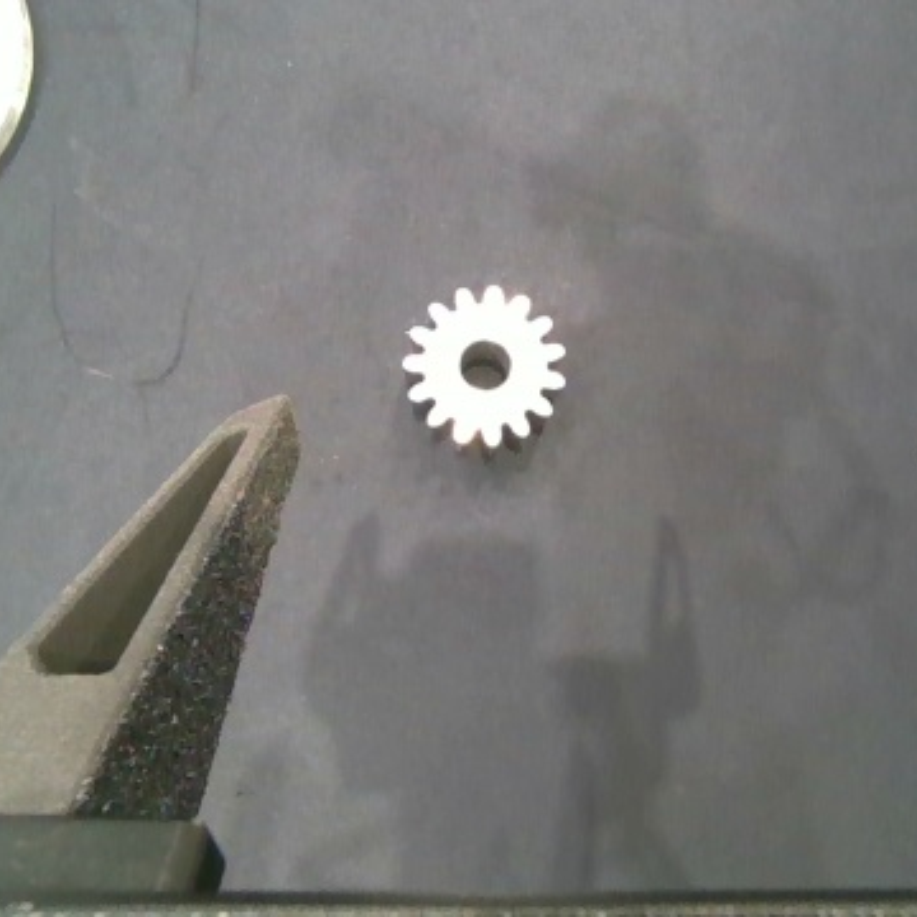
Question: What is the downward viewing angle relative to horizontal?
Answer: 84°.

